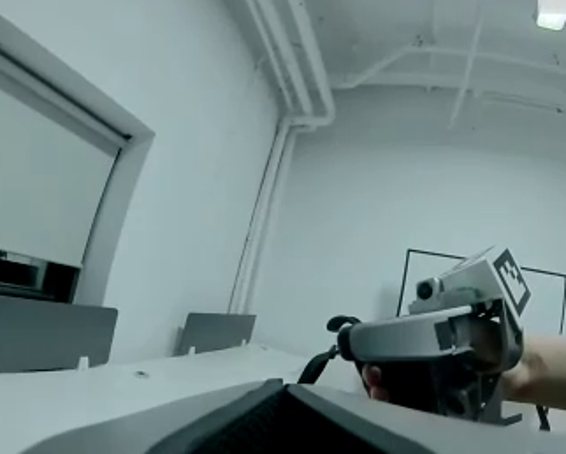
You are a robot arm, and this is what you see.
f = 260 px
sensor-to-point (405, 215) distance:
2.1 m
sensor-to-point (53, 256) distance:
0.9 m
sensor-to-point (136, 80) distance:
1.0 m
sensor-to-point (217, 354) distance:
1.5 m
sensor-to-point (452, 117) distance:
2.0 m
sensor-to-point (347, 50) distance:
2.4 m
